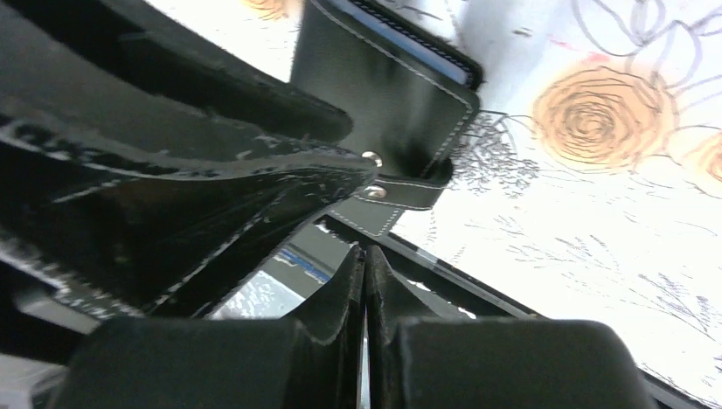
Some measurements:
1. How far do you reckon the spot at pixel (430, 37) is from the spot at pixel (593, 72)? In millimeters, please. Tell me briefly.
It comes to 55 millimetres.
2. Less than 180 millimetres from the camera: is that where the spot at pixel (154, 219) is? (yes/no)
Yes.
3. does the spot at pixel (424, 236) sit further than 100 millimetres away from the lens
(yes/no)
Yes.
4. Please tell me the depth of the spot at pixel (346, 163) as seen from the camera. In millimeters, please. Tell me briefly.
Somewhere near 112 millimetres.
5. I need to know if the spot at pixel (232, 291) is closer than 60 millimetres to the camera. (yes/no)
No.
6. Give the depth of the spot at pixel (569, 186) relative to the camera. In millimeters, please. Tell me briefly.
I'd say 142 millimetres.
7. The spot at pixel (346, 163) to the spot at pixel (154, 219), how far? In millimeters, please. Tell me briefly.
Looks like 52 millimetres.
